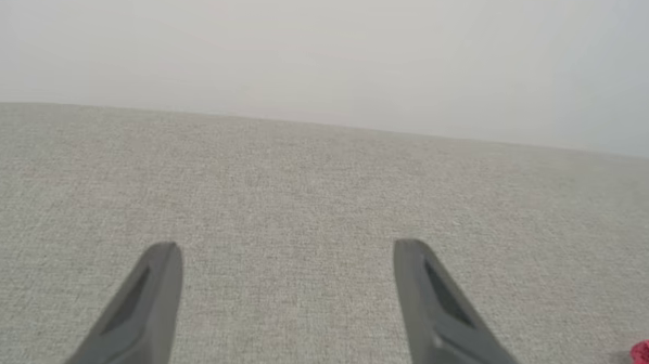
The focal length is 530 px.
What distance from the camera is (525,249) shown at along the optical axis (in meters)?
0.330

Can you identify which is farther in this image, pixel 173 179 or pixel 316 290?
pixel 173 179

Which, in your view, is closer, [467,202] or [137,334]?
[137,334]

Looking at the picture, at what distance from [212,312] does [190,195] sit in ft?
0.328

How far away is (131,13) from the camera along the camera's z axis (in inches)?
23.78

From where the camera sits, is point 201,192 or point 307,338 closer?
point 307,338

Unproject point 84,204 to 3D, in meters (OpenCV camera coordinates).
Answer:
(-0.148, 0.014, 0.321)

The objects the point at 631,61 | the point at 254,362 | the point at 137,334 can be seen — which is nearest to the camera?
the point at 137,334

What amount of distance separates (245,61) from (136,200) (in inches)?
13.91

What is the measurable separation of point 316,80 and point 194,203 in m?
0.367

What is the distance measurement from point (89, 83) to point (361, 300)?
1.683 ft

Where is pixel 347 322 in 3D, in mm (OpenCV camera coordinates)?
(11, 70, 268)

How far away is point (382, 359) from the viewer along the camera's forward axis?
0.828 ft

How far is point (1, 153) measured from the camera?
36.7 cm

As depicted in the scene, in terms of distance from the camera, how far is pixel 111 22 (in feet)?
1.989

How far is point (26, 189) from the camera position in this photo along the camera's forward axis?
0.330 metres

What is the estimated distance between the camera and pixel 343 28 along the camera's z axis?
2.080 ft

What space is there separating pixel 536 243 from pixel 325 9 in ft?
1.289

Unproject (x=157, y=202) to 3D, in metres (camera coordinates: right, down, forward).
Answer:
(-0.105, 0.013, 0.330)

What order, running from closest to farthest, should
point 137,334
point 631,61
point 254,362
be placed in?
1. point 137,334
2. point 254,362
3. point 631,61

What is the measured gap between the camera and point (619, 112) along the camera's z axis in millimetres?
733

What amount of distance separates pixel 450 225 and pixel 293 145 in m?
0.136

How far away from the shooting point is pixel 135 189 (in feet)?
1.118
